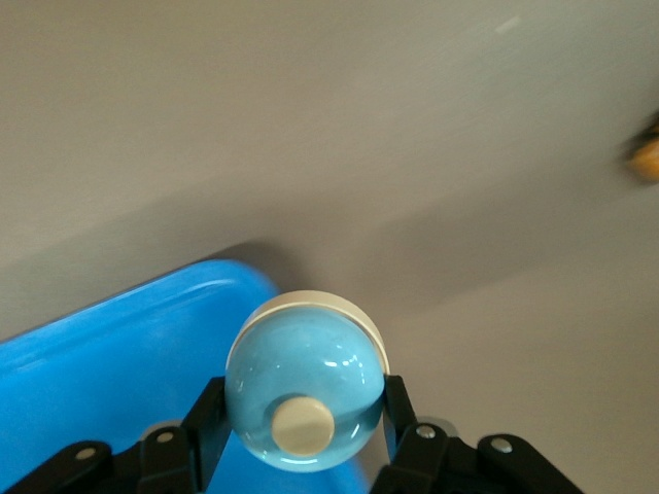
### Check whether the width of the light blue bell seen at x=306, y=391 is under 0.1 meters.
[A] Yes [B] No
A

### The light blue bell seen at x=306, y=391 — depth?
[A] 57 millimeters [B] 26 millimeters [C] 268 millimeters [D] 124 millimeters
D

